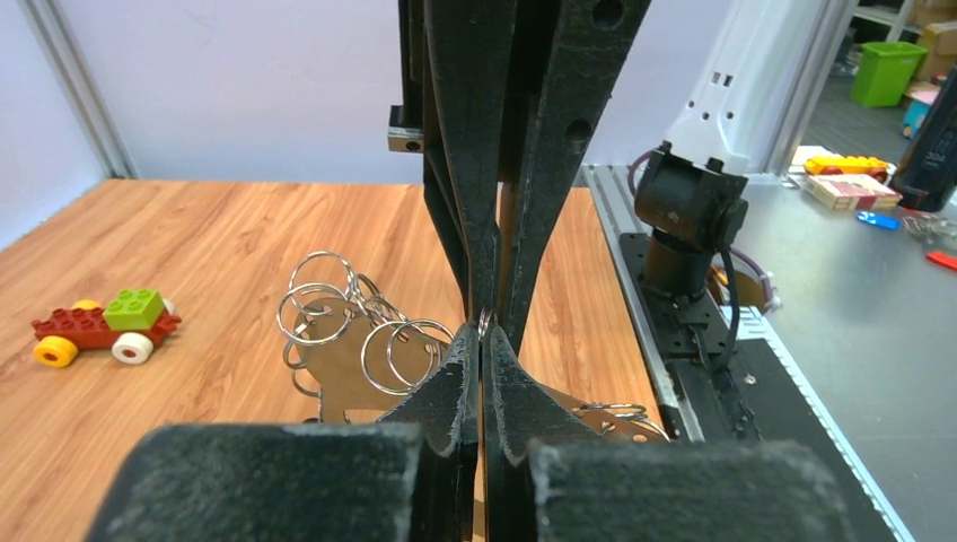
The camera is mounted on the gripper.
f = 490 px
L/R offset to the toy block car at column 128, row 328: 31 centimeters to the left
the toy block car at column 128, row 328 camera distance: 42 centimeters
